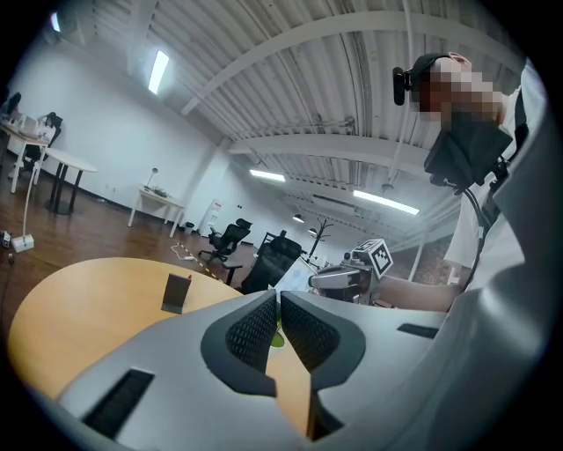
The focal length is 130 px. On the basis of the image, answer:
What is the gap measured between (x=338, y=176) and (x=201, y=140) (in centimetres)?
376.5

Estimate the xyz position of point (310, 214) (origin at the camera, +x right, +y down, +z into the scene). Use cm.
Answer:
(133.0, -27.7, 533.0)

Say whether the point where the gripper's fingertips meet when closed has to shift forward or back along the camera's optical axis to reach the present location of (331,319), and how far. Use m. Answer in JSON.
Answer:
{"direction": "back", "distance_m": 0.043}

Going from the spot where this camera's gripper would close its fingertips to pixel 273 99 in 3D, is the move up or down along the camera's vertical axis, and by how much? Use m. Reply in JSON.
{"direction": "up", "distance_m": 2.043}

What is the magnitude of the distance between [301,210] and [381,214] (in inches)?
118.75

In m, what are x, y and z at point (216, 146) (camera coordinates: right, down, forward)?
(-1.783, -2.196, 3.418)

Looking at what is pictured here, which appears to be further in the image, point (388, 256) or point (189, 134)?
point (189, 134)

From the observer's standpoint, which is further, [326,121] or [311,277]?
[326,121]

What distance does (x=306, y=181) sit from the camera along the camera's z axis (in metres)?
4.211

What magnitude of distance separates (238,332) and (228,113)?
3547 millimetres

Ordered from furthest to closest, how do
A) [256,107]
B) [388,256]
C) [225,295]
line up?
[256,107] → [225,295] → [388,256]

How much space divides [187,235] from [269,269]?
2906 millimetres

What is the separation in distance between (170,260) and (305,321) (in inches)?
97.11

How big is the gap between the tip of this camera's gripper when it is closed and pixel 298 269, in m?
0.153

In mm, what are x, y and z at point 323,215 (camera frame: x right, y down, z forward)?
(1786, -230, 5022)

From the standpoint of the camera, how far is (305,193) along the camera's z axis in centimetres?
488.7

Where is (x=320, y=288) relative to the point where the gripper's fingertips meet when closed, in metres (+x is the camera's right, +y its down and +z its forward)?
(0.077, 0.079, 0.128)

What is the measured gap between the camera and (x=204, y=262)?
7.721 ft

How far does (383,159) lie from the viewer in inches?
58.40

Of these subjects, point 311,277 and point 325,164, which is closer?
point 311,277

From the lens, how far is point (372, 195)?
202.7cm

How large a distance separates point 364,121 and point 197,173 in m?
3.955

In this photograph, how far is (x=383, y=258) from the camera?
0.774ft

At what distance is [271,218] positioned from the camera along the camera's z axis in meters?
5.962

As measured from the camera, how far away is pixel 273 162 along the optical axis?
396.8 cm

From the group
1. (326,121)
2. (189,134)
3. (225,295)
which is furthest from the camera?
(189,134)

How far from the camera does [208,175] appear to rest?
11.149 ft
